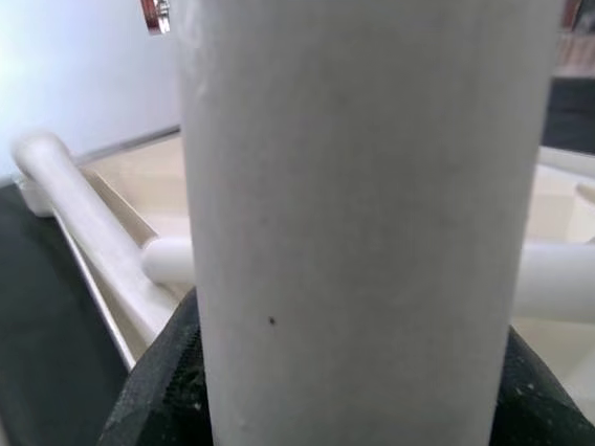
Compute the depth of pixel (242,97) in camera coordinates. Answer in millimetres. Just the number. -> 55
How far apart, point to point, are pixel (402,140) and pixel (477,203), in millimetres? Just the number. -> 13
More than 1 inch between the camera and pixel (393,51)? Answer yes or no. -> yes
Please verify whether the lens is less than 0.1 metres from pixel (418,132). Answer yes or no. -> yes
